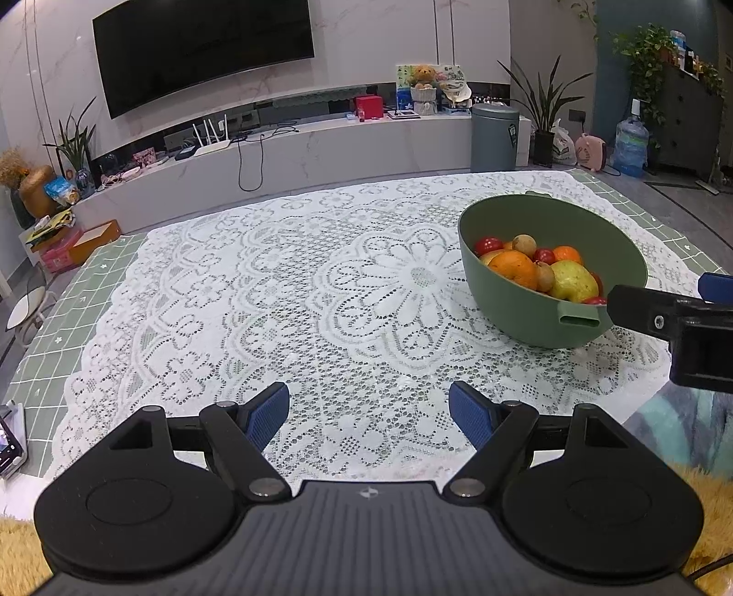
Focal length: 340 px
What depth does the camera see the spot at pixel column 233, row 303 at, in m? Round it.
0.38 m

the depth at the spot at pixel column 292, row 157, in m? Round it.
1.62 m

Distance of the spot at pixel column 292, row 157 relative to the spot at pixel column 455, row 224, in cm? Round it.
141 cm

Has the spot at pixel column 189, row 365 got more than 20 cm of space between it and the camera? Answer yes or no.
Yes

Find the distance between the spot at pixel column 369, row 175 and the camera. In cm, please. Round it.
177 cm

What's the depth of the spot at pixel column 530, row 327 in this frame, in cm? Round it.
26 cm

